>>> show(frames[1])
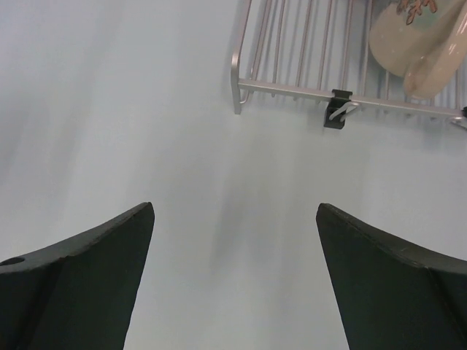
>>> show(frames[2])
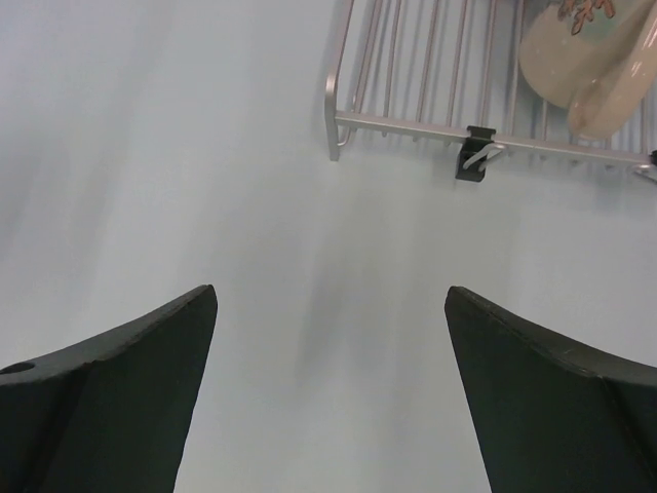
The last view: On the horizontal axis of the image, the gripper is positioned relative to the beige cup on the left.
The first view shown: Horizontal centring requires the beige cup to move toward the left.
